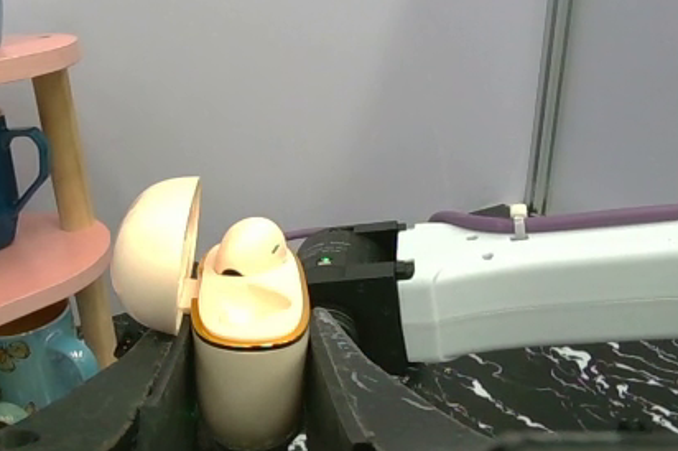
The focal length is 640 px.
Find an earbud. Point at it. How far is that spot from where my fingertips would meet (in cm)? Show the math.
Where the fingertips would meet: at (249, 320), depth ≈ 14.9 cm
Earbud: at (252, 247), depth ≈ 12.9 cm
Ahead = object depth - fingertip depth = 12.9 - 14.9 = -2.0 cm
Right of the fingertips ≈ 0.1 cm
Down from the fingertips ≈ -1.7 cm
Straight-line distance = sqrt(ahead^2 + right^2 + down^2) = sqrt((-2.0)^2 + 0.1^2 + (-1.7)^2) = 2.6 cm
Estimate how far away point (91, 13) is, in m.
0.68
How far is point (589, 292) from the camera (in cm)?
28.3
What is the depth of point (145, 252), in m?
0.11
